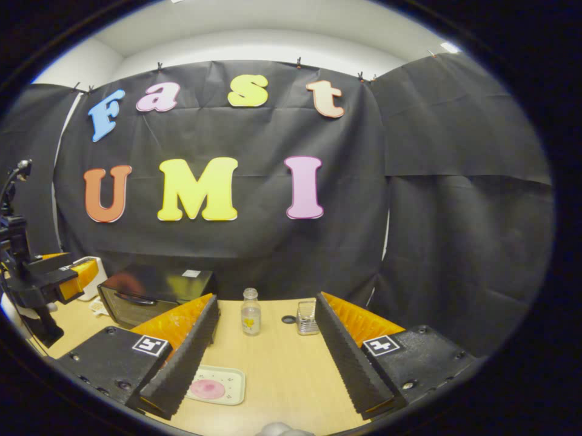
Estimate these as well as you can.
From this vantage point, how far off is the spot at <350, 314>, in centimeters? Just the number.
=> 10.8
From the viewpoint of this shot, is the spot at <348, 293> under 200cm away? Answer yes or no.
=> yes
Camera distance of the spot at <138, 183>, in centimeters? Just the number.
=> 72.1
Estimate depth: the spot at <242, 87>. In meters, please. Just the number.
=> 0.820
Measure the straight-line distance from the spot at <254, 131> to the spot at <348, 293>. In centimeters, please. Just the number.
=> 104.9
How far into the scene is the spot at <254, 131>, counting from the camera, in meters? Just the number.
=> 0.847
